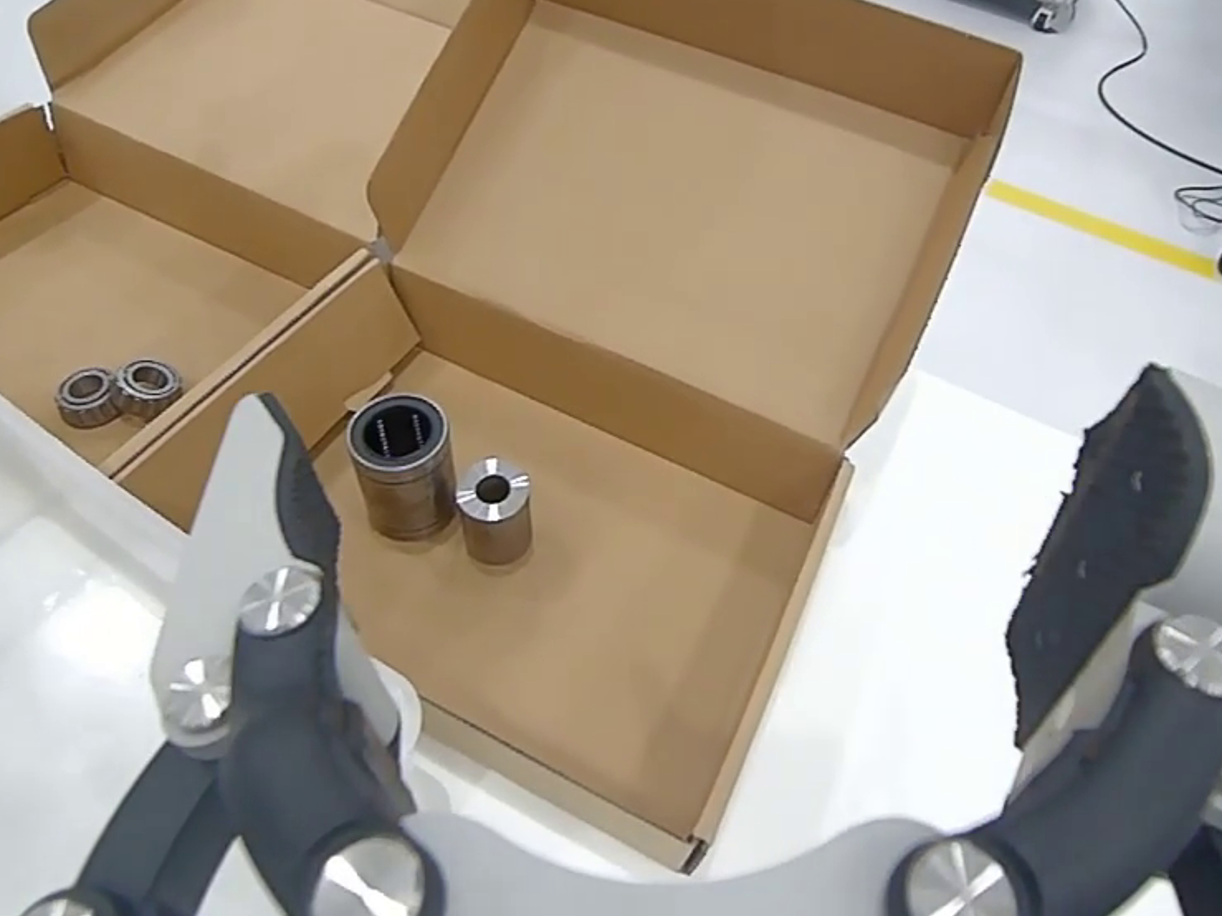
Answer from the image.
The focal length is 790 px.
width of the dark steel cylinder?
around 46mm
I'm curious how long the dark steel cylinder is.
around 83mm
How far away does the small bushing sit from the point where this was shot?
around 408mm
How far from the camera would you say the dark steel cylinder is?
around 395mm
